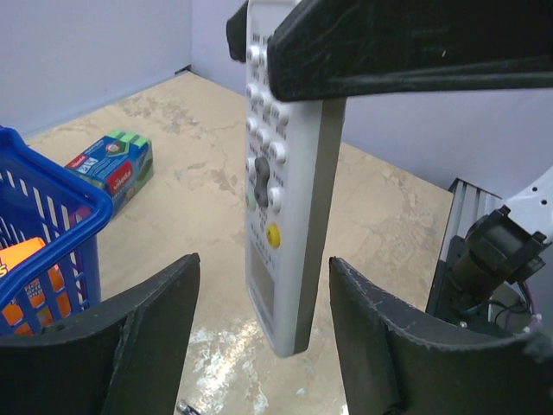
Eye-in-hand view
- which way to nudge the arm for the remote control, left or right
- right
